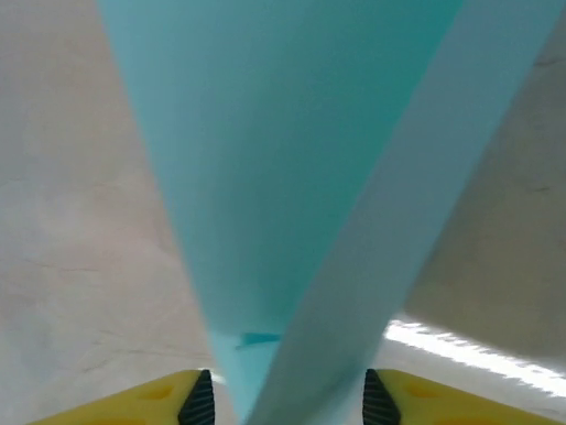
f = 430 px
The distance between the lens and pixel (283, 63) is 3.9in.
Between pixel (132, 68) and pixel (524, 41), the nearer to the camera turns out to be pixel (524, 41).
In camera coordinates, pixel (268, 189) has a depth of 4.4in.
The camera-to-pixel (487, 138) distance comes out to 3.4in.
